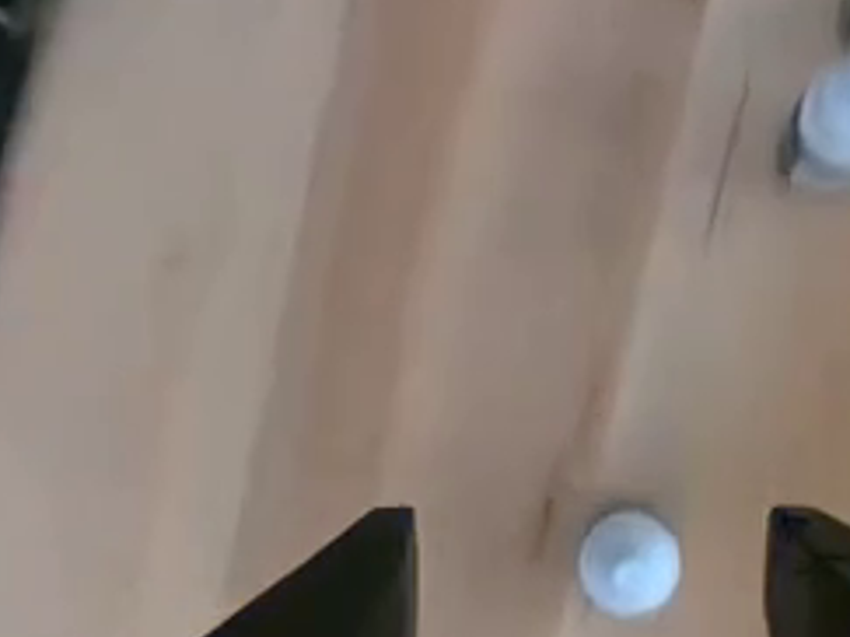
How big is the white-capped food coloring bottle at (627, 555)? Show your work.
True size ≈ 2.1 cm
Edge pixels: (627, 509), (627, 617)
Size in the image = 617 − 509 = 108 px
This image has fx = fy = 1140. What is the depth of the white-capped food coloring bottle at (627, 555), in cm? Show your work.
Distance = focal length × true size ÷ size in the image = 1140 × 2.1 ÷ 108 = 22.2 cm
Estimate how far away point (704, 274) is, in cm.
23.2
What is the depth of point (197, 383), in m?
0.24
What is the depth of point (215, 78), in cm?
24.5
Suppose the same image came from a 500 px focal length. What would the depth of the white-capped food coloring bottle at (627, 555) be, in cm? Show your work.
Distance = focal length × true size ÷ size in the image = 500 × 2.1 ÷ 108 = 9.7 cm
